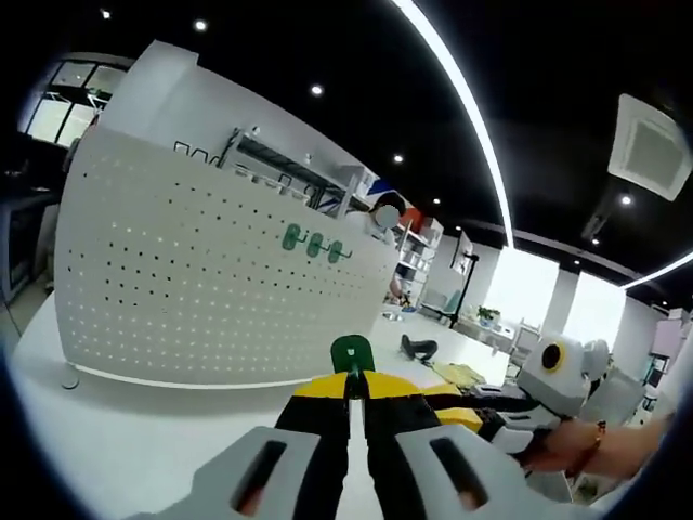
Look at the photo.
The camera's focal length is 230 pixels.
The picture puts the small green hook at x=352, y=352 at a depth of 132 mm.
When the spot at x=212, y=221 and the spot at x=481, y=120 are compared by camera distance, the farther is the spot at x=481, y=120.
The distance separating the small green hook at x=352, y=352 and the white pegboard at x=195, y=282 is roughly 275 mm.
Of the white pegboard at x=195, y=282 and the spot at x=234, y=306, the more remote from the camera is the spot at x=234, y=306.
